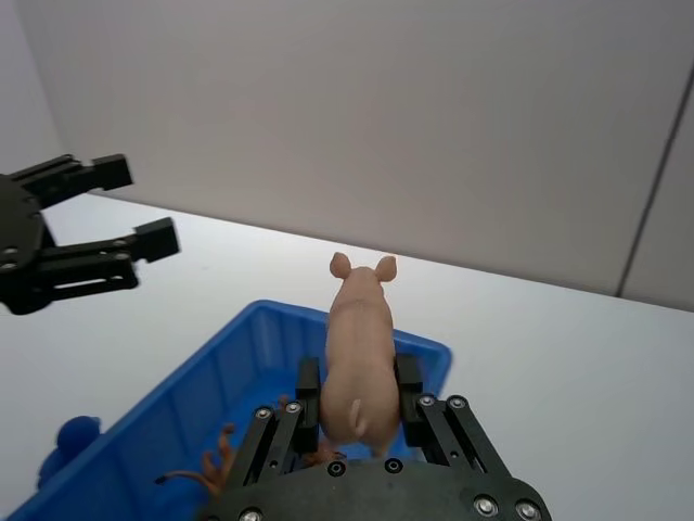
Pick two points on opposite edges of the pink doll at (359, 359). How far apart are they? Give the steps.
Actual size ≈ 2.5 cm
Edges: (325, 356), (392, 363)
Apparent size = √((392 − 325)² + (363 − 356)²) = 67 px
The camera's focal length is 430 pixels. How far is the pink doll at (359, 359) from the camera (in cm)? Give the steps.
Distance = focal length × actual size / apparent size = 430 × 2.5 / 67 = 16.0 cm
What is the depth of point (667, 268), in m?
0.466
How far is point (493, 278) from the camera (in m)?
0.534
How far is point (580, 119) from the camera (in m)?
0.439
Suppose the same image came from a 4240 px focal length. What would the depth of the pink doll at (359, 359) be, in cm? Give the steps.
Distance = focal length × actual size / apparent size = 4240 × 2.5 / 67 = 158.2 cm
